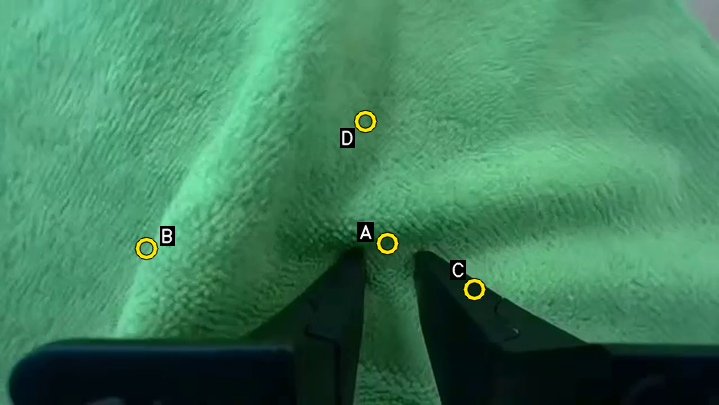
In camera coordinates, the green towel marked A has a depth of 3.9 in.
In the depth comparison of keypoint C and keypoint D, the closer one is keypoint C.
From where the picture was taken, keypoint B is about 3.6 in away.
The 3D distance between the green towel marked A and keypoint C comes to 1.1 in.
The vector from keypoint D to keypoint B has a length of 2.6 in.
